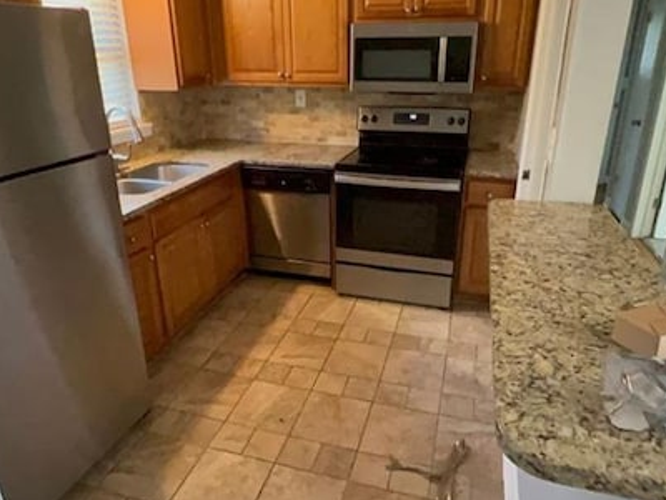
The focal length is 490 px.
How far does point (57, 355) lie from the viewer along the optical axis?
5.46 ft

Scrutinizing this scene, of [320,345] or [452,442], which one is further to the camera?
[320,345]

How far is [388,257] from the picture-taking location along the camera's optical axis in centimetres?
306

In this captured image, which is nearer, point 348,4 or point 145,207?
point 145,207

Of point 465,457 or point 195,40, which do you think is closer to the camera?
point 465,457

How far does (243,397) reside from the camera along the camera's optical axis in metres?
2.36

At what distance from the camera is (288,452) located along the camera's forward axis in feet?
6.70

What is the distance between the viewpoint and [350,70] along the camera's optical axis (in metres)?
3.00

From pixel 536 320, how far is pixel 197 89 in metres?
3.21

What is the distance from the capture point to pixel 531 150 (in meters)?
2.13

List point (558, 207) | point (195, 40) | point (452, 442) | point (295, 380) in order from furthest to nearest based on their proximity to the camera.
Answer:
point (195, 40) > point (295, 380) > point (452, 442) > point (558, 207)

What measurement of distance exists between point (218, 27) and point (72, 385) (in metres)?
2.43

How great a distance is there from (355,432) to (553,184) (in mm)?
1309

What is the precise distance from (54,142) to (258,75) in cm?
191

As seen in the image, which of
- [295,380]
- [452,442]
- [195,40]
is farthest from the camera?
[195,40]

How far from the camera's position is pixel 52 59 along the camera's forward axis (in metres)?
1.50

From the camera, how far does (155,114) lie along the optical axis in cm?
323

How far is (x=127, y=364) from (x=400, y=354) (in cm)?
138

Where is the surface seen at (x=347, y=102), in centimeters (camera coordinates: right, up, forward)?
(10, 105, 341)

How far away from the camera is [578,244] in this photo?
147 centimetres

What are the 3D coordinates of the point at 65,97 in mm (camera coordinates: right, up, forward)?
(-867, 496, 1563)

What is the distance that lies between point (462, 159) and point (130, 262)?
2031 millimetres

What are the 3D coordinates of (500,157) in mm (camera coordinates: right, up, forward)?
(1064, 590, 3081)
